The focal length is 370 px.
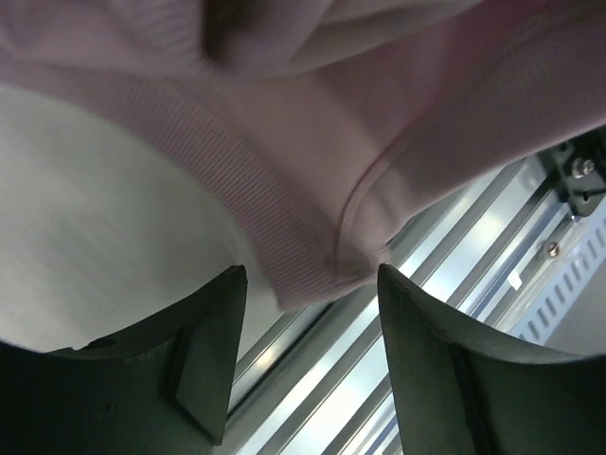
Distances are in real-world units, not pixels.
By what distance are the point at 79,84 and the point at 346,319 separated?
5.64 inches

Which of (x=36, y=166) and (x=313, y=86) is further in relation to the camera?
(x=313, y=86)

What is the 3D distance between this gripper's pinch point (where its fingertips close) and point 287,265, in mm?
12

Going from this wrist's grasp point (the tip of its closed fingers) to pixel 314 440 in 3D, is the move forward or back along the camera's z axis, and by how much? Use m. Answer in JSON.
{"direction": "forward", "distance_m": 0.030}

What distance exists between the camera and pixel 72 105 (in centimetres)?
12.2

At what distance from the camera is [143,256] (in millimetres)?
137

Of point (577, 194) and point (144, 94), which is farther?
point (577, 194)

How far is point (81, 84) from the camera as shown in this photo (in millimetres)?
121

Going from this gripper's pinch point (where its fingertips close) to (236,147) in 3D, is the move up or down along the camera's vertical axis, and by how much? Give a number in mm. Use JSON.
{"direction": "up", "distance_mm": 49}

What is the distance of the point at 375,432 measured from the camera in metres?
0.194

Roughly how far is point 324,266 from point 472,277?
105 mm

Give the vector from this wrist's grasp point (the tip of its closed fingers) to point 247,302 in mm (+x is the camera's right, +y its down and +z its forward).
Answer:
(-26, 12, 7)

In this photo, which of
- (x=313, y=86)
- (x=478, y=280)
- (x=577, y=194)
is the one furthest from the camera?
(x=577, y=194)

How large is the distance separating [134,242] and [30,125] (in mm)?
49

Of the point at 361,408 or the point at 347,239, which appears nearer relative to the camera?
the point at 347,239

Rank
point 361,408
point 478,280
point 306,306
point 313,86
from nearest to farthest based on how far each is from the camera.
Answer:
point 313,86, point 306,306, point 361,408, point 478,280

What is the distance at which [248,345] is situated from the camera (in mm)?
159

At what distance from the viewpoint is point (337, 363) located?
0.179 meters

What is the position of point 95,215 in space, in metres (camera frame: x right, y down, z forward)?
(-0.075, -0.004, 0.129)

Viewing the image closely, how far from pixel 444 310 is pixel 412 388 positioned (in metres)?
0.023

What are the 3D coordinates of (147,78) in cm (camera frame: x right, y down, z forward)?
(-5.5, -5.1, 12.5)

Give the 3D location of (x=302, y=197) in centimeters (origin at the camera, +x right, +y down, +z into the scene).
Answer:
(-0.2, -1.2, 14.8)

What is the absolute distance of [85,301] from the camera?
0.428ft

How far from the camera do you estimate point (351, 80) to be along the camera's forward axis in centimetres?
14.1

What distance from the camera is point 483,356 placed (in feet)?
0.199

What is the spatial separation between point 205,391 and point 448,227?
0.499ft

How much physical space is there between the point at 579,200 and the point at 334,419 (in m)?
0.204
